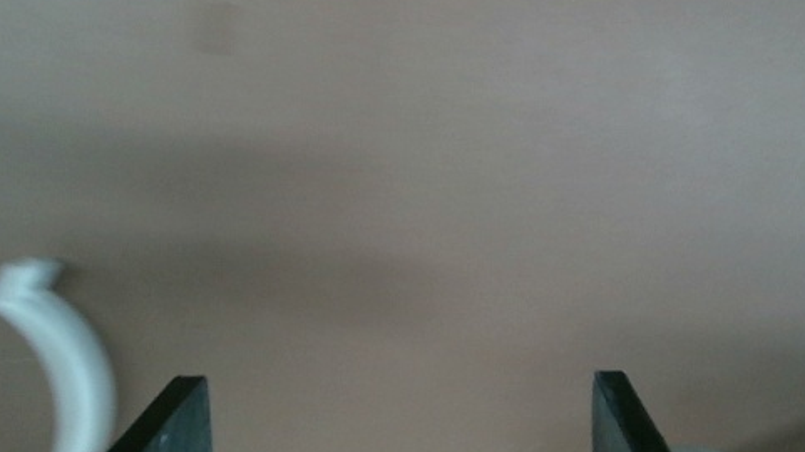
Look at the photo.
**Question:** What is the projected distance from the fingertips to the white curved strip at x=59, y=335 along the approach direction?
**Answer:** 19.4 cm ahead.

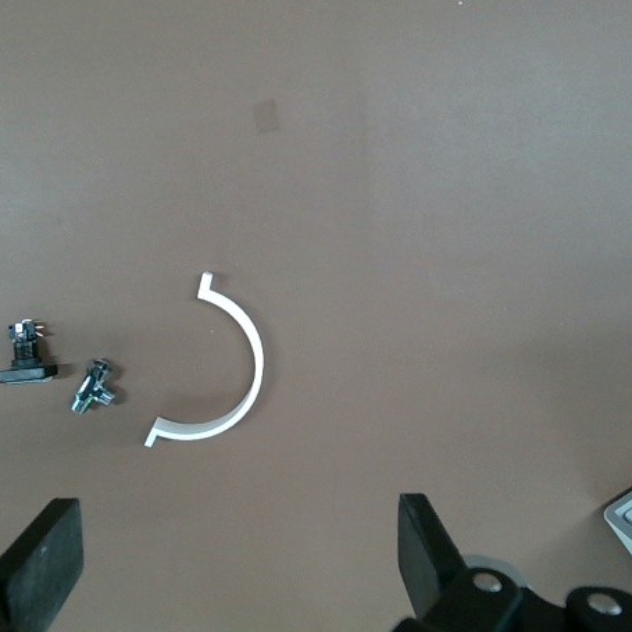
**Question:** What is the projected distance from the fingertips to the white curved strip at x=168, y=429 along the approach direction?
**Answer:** 40.3 cm ahead.

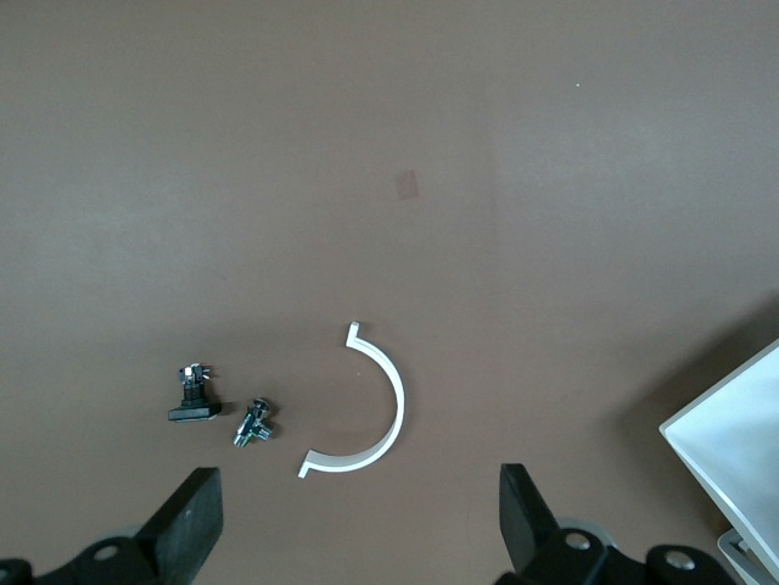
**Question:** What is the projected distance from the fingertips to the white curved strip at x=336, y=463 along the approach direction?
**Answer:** 38.5 cm ahead.

